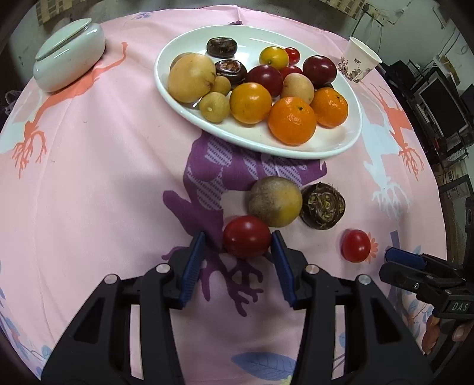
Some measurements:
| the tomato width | 1.2in |
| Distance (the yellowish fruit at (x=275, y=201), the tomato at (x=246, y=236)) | 1.2in |
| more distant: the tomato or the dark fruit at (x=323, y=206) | the dark fruit |
